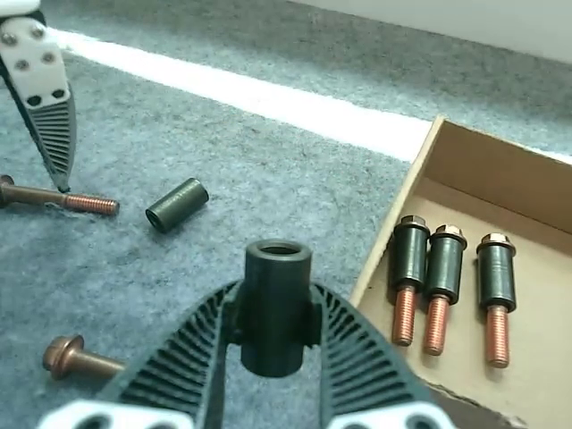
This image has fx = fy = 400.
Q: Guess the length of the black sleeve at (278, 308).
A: 4.0 centimeters
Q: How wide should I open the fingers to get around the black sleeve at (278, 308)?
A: 2.2 centimeters
